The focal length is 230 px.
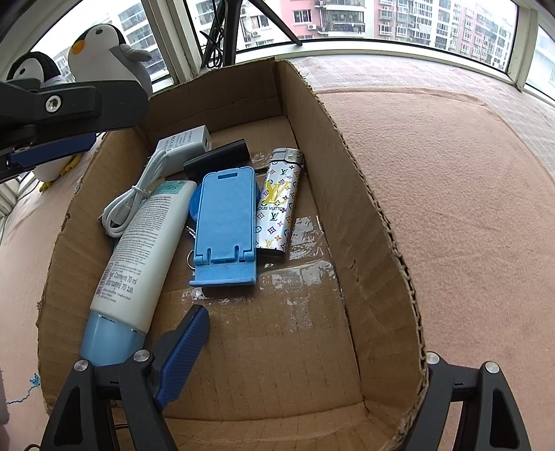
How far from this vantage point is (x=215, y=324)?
127 mm

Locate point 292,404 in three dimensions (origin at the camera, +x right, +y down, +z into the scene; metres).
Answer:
(0.007, 0.094, 0.097)

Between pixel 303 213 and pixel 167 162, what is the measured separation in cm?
12.9

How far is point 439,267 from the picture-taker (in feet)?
0.422

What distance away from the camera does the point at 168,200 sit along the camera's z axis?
0.527ft

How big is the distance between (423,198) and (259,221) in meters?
0.128

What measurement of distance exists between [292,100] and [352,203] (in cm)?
13.3

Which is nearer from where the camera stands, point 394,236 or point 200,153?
point 394,236

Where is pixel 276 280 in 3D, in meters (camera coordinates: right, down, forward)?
(-0.001, 0.032, 0.137)

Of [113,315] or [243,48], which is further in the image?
[243,48]

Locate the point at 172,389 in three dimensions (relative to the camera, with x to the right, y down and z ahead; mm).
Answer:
(-38, 58, 63)

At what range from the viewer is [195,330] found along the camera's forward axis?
4.03 inches

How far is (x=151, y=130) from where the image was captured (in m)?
0.219

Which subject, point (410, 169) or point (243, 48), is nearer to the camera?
point (410, 169)

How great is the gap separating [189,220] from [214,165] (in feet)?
0.166

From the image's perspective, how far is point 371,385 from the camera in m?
0.086

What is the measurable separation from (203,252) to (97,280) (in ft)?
0.312

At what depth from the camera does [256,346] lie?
11.7 cm

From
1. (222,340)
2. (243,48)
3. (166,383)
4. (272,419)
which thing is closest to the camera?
(166,383)

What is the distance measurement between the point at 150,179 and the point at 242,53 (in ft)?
1.352

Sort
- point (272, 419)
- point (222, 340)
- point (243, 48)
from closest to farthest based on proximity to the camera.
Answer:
point (272, 419), point (222, 340), point (243, 48)

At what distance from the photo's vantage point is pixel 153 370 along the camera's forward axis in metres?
0.062

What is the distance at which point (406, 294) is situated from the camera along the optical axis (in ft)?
0.208
